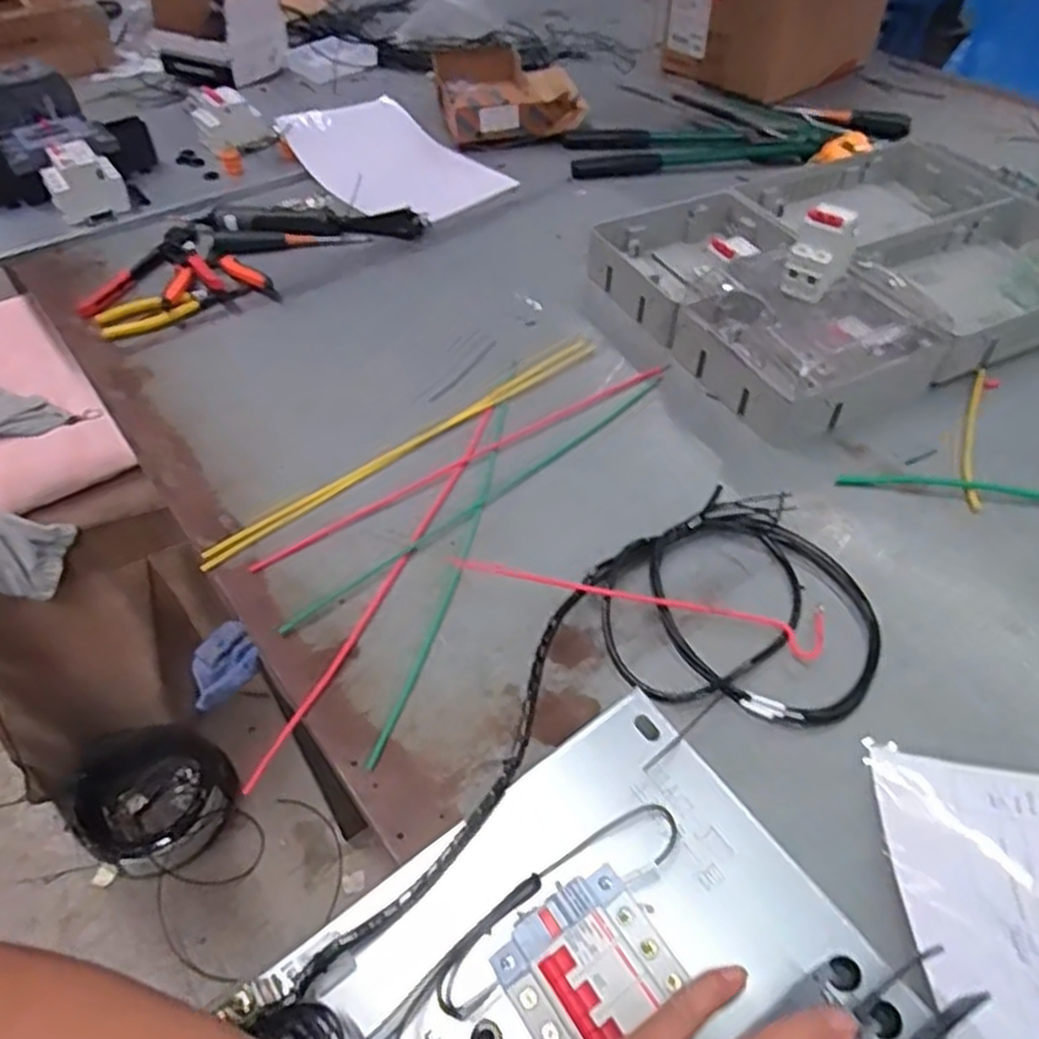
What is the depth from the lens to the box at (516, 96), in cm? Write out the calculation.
Edge pixels: (438, 101), (586, 102)
True size across the view ≈ 23.2 cm
Apparent size = √((586 - 438)² + (102 - 101)²) = 148 px
Focal length ≈ 770 px
Depth = focal length × true size / apparent size = 770 × 23.2 / 148 = 120.7 cm
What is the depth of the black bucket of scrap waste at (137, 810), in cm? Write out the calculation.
Edge pixels: (192, 730), (107, 865)
True size across the view ≈ 22.6 cm
Apparent size = √((192 - 107)² + (865 - 730)²) = 160 px
Depth = focal length × true size / apparent size = 770 × 22.6 / 160 = 108.8 cm
